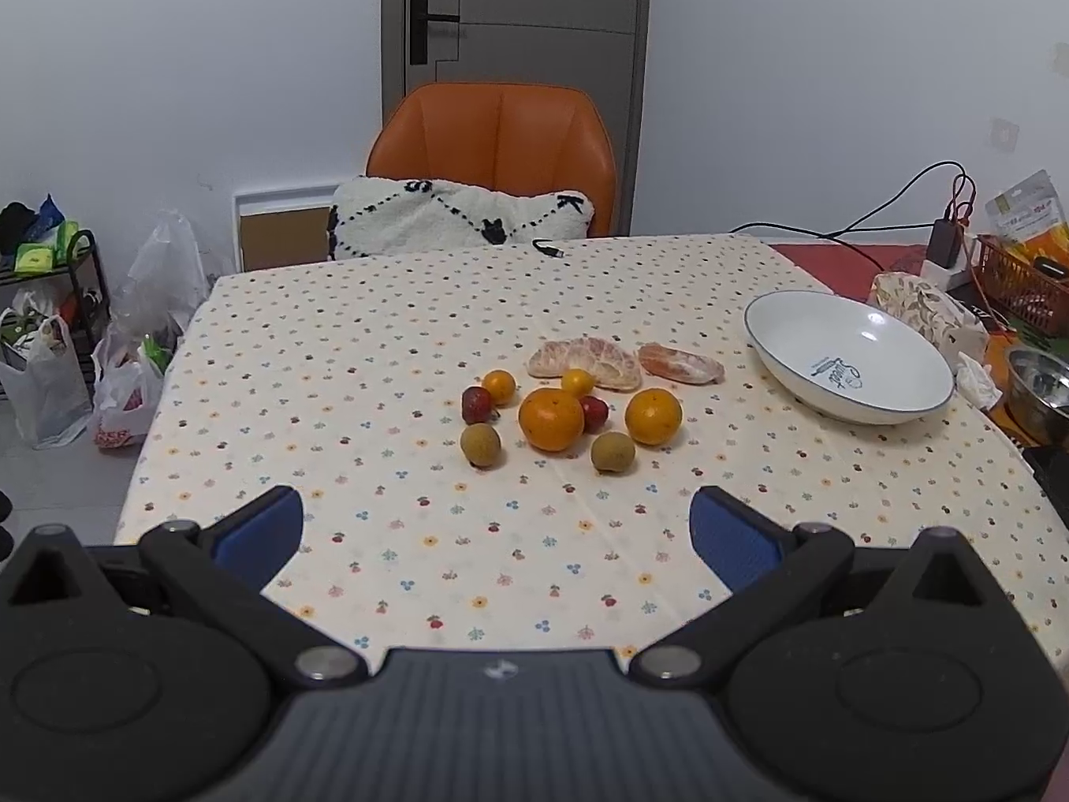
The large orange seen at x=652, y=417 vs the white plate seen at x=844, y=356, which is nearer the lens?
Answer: large orange
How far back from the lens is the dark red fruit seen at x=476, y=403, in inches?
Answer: 15.6
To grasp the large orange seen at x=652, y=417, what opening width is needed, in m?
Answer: 0.039
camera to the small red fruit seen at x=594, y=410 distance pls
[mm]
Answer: 396
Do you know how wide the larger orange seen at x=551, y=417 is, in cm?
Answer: 4.2
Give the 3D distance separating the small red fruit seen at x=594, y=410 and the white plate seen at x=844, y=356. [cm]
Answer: 28.1
